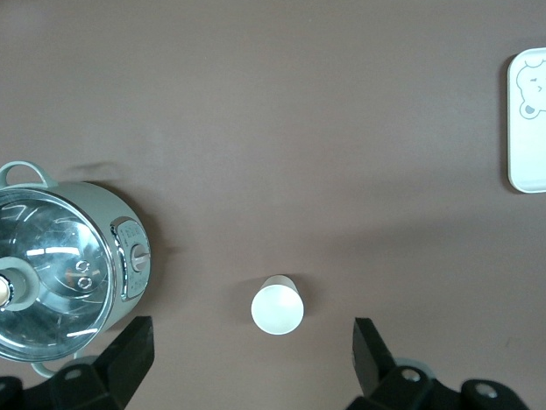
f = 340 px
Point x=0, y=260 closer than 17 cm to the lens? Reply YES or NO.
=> NO
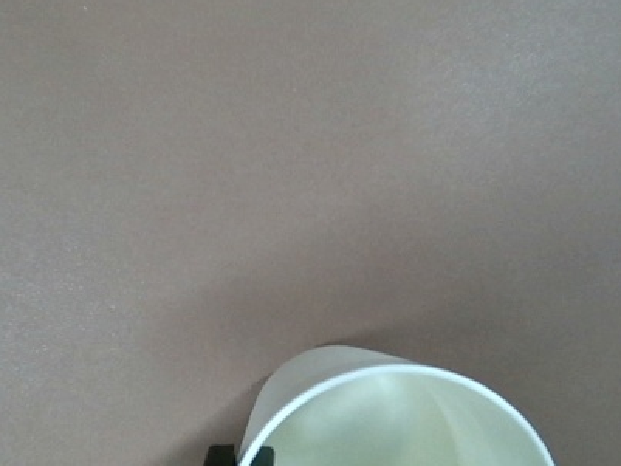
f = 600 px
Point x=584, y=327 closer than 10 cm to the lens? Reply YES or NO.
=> NO
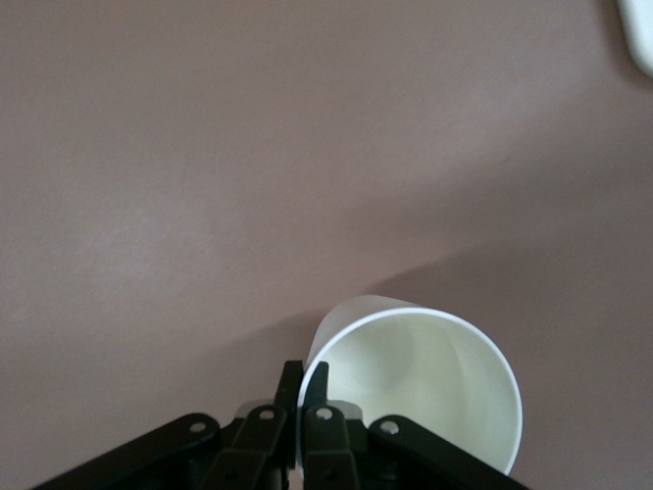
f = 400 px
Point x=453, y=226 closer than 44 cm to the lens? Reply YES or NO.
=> YES
